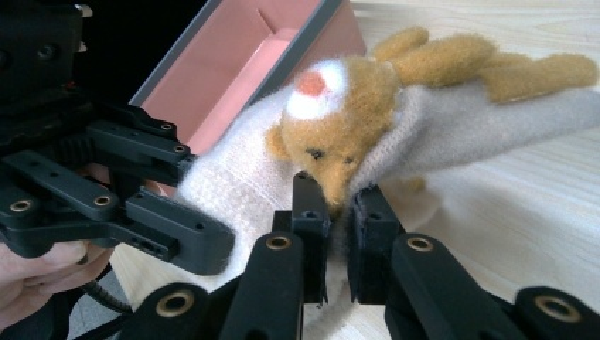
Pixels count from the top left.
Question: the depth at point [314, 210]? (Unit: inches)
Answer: Point [314, 210] is at a depth of 3.0 inches.

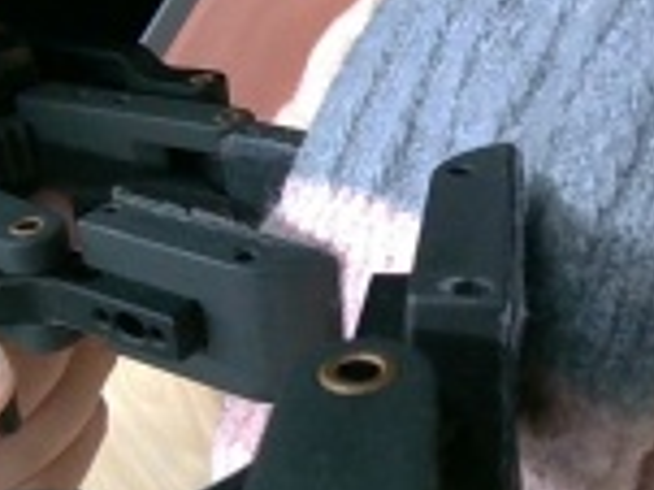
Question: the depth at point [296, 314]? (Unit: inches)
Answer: Point [296, 314] is at a depth of 5.4 inches.

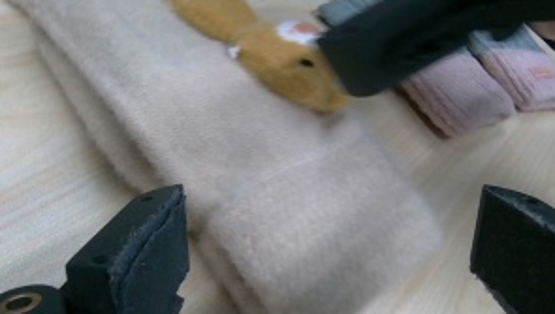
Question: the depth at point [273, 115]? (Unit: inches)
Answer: Point [273, 115] is at a depth of 5.5 inches.

